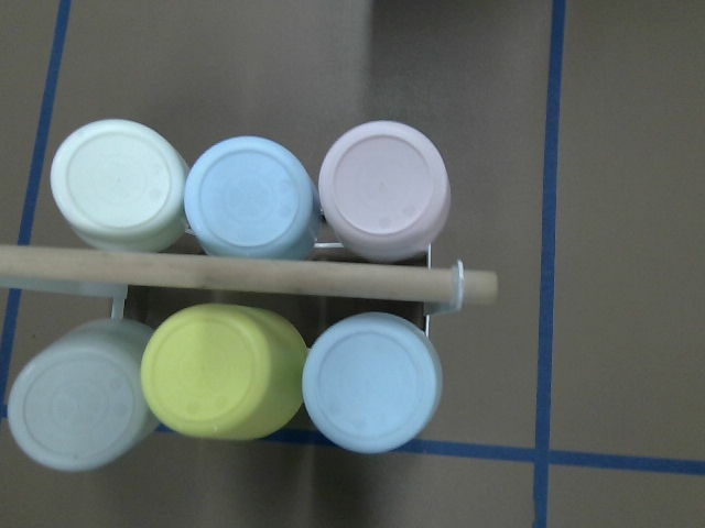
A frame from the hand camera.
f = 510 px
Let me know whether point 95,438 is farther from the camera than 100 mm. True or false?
true

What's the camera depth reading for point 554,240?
approximately 377 mm

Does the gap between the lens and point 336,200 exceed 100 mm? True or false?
true

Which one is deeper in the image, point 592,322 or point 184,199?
point 592,322

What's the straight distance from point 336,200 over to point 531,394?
approximately 227 mm

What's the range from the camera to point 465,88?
approximately 396 mm

